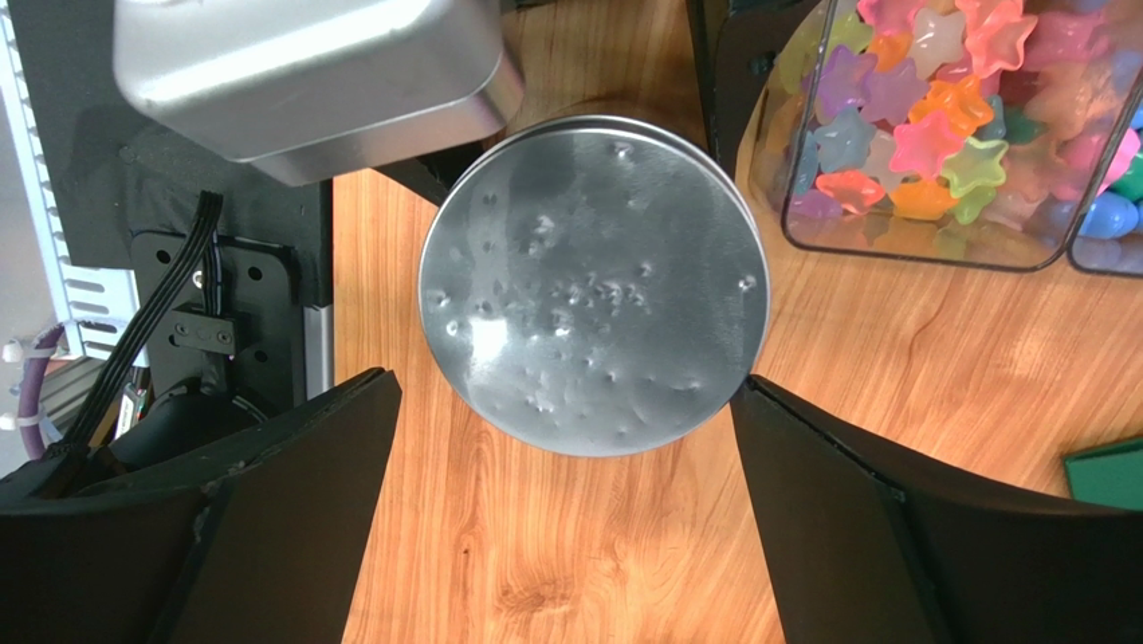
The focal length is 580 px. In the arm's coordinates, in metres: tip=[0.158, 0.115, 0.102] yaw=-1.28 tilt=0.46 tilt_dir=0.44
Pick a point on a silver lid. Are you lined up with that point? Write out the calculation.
Silver lid: pixel (597, 282)
Going straight down, the gripper lands at: (561, 386)
Offset right in the image ≈ 0.009 m
Offset up in the image ≈ 0.030 m
Image right, in the arm's axes = (cos(yaw), sin(yaw)) = (cos(-1.28), sin(-1.28)) = (0.287, -0.958)
Image up, in the arm's axes = (-sin(yaw), cos(yaw)) = (0.958, 0.287)
Move = offset right * image right + offset up * image up = 0.009 * (0.287, -0.958) + 0.030 * (0.958, 0.287) = (0.031, 0.000) m
Goal = tip + move = (0.158, 0.115) + (0.031, 0.000) = (0.189, 0.115) m
Distance to move = sqrt(0.031^2 + 0.000^2) = 0.031 m
Lined up (within 0.02 m)? 0.031 >= 0.02, so no
